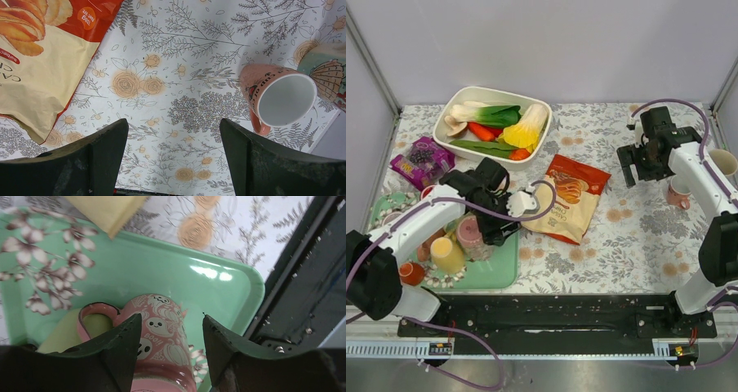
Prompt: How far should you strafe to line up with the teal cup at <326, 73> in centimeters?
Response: Relative to the jaws, the side-to-side position of the teal cup at <326, 73> is 19.3 centimeters to the right.

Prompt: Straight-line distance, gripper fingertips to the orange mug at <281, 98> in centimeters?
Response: The gap from the gripper tips to the orange mug at <281, 98> is around 17.0 centimeters.

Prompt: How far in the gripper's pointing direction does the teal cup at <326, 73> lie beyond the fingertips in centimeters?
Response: The forward distance from the fingertips along the tool axis to the teal cup at <326, 73> is 8.6 centimeters.

